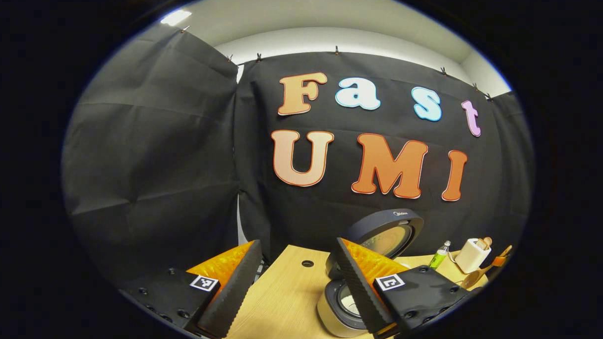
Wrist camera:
the point at <172, 123> depth value = 18.5 in.
farther from lens, the point at <223, 86> or the point at <197, 79> = The point at <223, 86>.
distance between the point at <424, 238> and the point at <197, 79> = 59.7 in.
distance between the point at <223, 86> and the point at <241, 115> = 10.2 in.
the point at <241, 115> or the point at <424, 238> in front = The point at <424, 238>.
